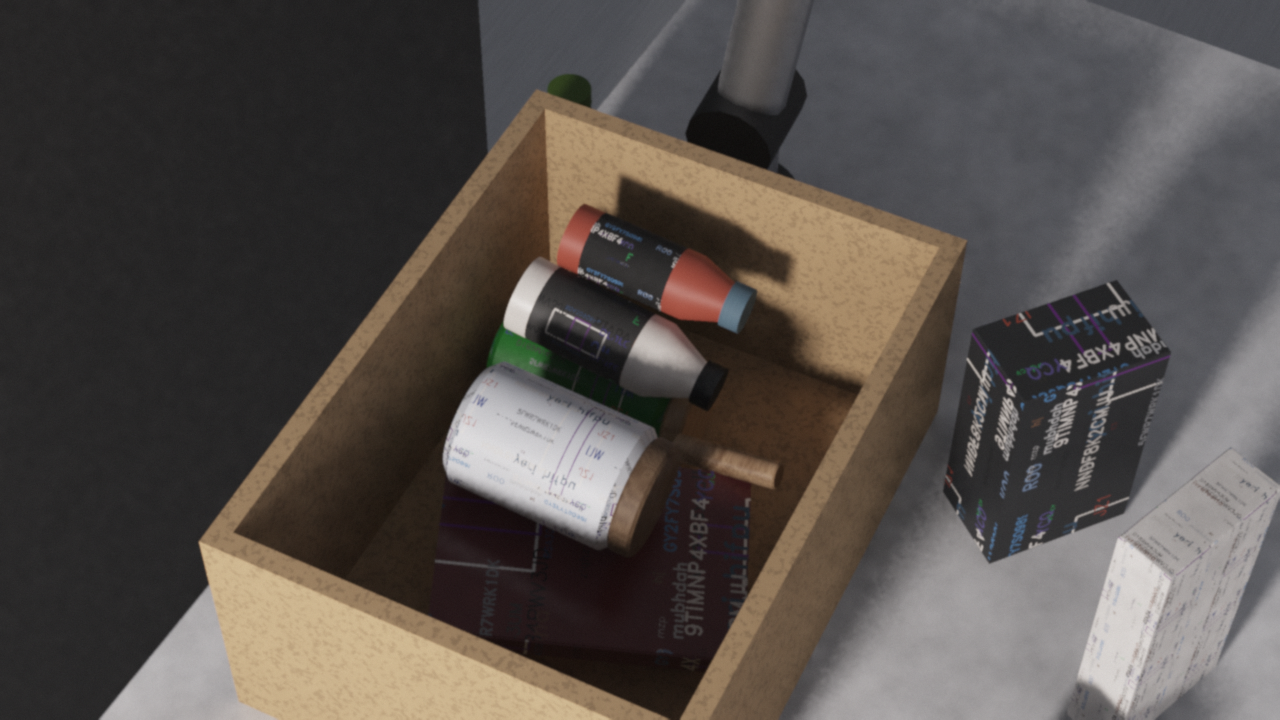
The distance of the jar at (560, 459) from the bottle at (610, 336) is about twelve centimetres.
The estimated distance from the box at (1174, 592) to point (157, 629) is one hundred fourteen centimetres.
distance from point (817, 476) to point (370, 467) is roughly thirty centimetres
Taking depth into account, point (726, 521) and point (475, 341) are twenty-two centimetres apart.
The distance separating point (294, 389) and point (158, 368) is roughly twenty-six centimetres.
